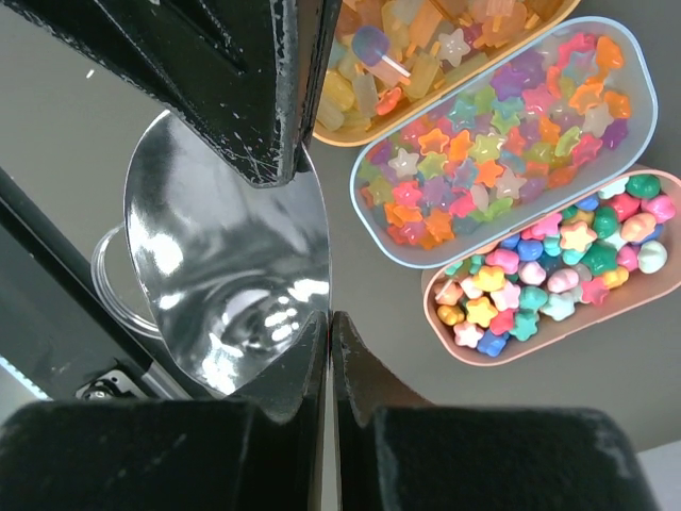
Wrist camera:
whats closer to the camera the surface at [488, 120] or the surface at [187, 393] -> The surface at [488, 120].
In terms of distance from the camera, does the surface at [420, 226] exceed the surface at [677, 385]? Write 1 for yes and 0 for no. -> 0
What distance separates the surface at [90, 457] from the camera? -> 3.1 cm.
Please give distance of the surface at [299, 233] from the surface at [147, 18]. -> 7.6 cm.
